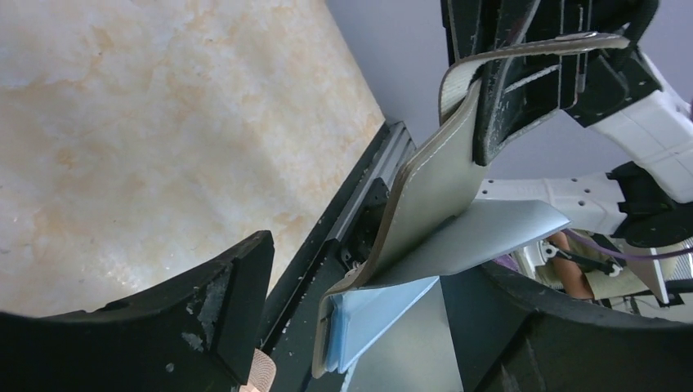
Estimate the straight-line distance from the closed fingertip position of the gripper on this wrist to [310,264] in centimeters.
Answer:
31.2

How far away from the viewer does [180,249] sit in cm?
30.7

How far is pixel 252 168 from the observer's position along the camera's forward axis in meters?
0.40

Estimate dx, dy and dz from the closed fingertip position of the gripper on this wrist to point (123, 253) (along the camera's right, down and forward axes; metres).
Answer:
(-0.176, 0.025, 0.121)

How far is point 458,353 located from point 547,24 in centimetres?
15.8

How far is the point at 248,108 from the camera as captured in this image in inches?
16.27

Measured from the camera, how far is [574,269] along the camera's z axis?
1.41 meters

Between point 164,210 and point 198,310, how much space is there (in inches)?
10.13

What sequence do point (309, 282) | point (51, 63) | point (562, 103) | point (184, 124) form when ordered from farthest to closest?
point (309, 282), point (184, 124), point (51, 63), point (562, 103)

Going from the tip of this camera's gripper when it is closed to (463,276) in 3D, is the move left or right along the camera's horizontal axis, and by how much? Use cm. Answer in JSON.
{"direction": "right", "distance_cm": 3.6}

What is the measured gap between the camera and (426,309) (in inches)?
26.05

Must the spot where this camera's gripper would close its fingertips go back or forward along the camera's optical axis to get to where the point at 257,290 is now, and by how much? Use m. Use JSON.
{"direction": "back", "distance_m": 0.022}

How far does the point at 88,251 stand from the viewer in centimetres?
25.1

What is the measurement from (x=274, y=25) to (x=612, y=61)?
0.41m

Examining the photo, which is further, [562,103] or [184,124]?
[184,124]

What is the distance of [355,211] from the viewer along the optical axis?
54.1 centimetres

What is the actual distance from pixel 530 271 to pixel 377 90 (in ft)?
3.41

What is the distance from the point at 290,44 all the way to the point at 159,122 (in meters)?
0.26

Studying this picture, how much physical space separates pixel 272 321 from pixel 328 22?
50.4 centimetres

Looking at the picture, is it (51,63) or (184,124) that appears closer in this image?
(51,63)

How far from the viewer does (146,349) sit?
61 mm

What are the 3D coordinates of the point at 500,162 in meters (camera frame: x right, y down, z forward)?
(0.311, -0.070, 0.738)

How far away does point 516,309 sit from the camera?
7.6cm

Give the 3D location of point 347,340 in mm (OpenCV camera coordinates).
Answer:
(-2, 67, 162)

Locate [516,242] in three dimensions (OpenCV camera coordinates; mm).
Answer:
(54, 15, 116)

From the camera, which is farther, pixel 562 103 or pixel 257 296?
pixel 562 103

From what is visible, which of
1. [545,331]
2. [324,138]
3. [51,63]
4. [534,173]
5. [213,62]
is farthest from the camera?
[534,173]
